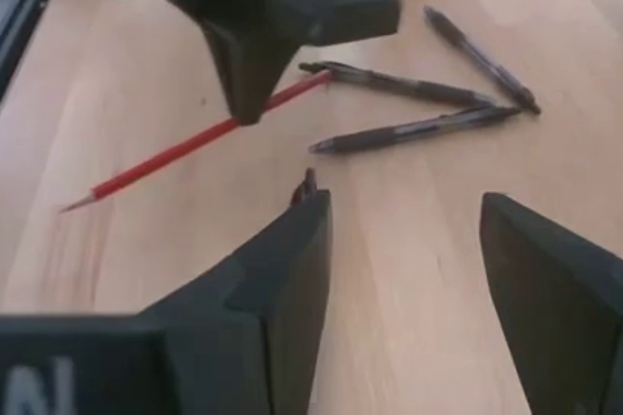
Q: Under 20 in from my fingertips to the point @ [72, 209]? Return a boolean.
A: True
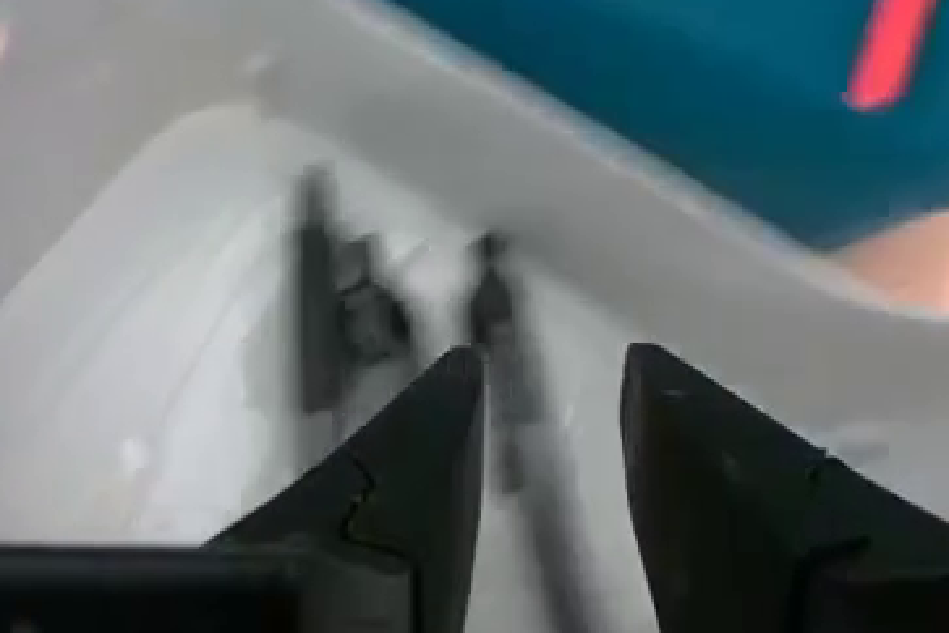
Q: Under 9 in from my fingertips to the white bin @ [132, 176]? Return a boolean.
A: True
